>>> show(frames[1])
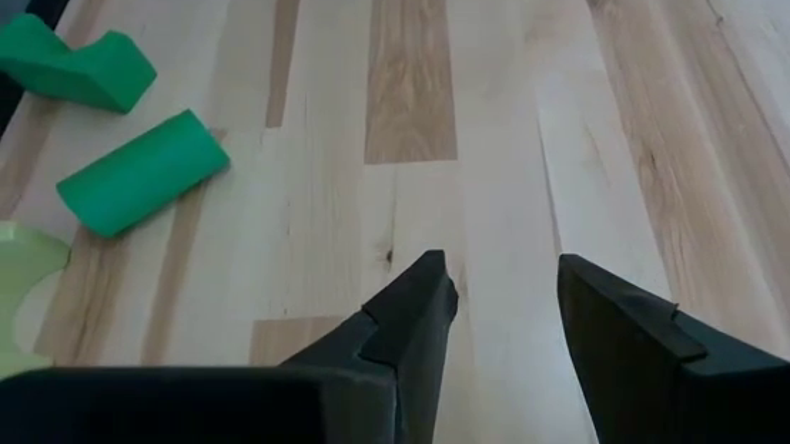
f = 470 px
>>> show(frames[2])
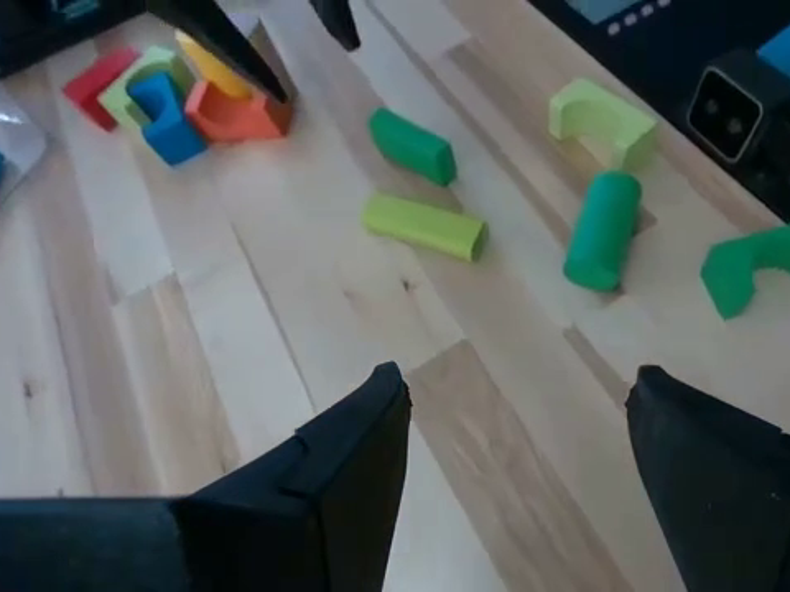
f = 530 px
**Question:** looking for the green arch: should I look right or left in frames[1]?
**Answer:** Left.

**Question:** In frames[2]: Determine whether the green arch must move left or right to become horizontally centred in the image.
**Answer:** Left.

